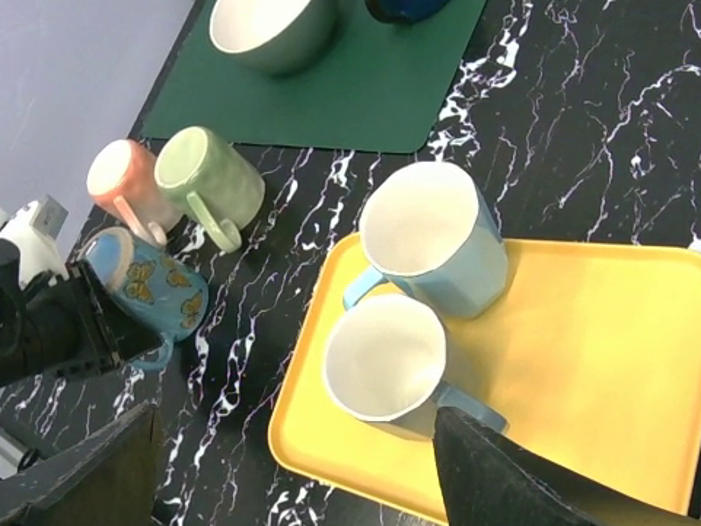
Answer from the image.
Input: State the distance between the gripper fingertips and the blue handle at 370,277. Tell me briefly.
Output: Around 25.0 centimetres, I'd say.
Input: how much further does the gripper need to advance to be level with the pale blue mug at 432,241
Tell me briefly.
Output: About 19.9 centimetres along the axis.
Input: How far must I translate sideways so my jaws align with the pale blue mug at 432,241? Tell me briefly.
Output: About 8.3 centimetres right.
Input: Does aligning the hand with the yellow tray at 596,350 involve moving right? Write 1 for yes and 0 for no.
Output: 1
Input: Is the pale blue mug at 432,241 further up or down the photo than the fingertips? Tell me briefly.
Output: In the photo, the pale blue mug at 432,241 appears further up.
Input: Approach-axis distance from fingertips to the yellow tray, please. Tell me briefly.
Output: Still 16.6 centimetres.
